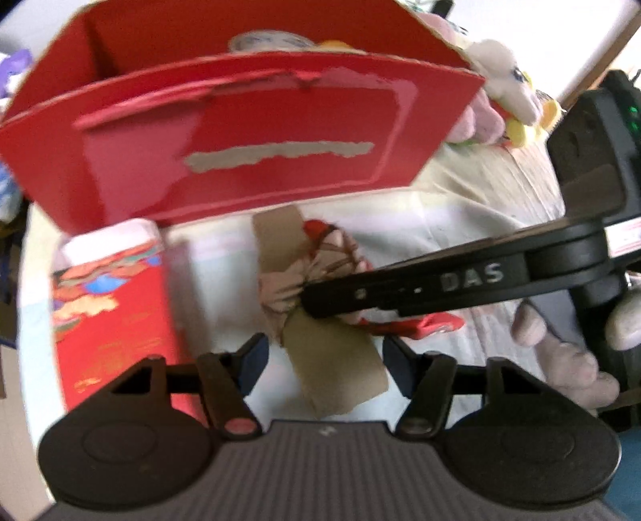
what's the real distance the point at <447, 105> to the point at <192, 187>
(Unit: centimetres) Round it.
18
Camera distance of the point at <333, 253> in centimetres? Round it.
15
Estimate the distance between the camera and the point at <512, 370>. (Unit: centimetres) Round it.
8
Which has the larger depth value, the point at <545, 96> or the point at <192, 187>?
point at <545, 96>
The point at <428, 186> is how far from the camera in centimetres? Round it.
26
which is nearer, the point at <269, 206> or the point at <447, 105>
point at <447, 105>
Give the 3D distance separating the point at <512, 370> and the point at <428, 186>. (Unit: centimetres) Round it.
21
